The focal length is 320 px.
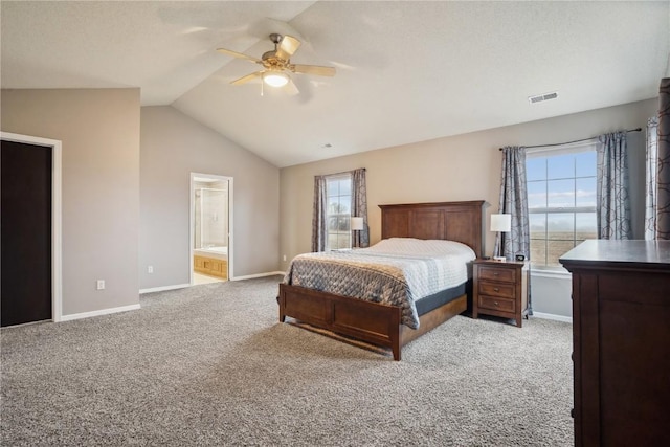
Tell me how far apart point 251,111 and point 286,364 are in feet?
13.9

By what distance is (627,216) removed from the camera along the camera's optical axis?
3.51 meters

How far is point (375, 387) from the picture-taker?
2.35 m

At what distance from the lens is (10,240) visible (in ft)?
11.9

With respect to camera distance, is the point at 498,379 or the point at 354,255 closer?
the point at 498,379

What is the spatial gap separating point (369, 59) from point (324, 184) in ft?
10.9

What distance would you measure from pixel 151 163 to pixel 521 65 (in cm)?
567

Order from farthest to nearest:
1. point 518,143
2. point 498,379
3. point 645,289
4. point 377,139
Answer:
point 377,139, point 518,143, point 498,379, point 645,289

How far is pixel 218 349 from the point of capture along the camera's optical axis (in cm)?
305

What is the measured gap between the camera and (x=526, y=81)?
3.51 meters

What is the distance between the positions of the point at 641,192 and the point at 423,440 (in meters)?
3.70

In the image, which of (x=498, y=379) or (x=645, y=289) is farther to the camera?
(x=498, y=379)

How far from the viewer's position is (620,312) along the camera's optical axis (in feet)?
3.25

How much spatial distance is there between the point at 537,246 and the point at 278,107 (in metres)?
4.33

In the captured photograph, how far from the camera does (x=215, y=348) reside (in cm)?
308

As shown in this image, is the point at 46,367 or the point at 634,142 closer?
the point at 46,367

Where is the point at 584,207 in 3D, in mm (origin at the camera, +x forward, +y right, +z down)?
(3951, 3110, -196)

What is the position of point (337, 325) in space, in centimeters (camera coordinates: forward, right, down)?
(332, 3, 106)

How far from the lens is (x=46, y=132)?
3775 mm

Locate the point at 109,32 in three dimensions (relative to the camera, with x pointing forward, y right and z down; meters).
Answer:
(2.93, -2.09, -1.76)

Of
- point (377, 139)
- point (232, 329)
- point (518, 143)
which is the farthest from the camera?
point (377, 139)

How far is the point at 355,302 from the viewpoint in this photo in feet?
10.3

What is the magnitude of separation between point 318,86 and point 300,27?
1.03 m
